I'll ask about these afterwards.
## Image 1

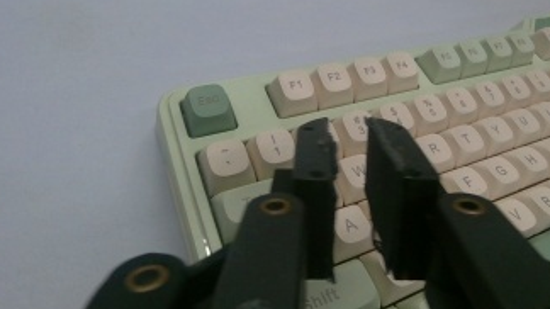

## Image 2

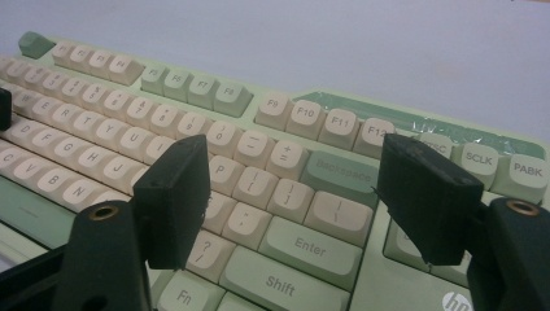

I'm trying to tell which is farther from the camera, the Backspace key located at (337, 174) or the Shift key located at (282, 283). Backspace key
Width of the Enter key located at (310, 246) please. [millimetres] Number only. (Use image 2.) 16
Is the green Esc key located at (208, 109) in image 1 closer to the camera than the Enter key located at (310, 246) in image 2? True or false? False.
